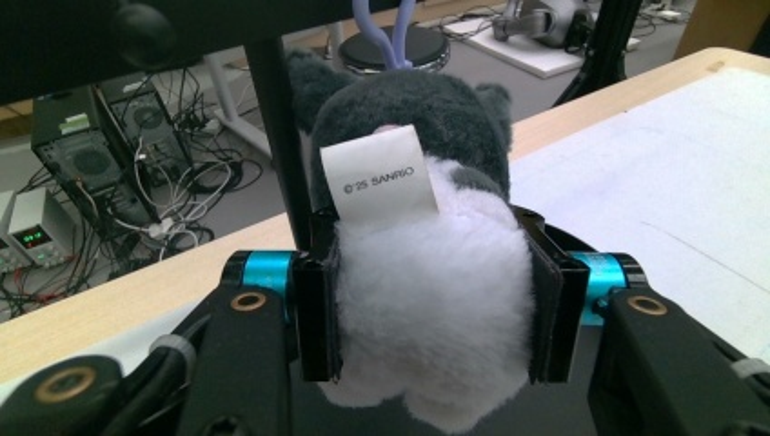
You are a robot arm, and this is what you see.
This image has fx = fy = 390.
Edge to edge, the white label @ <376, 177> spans 2 centimeters.
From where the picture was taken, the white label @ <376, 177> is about 8 centimeters away.
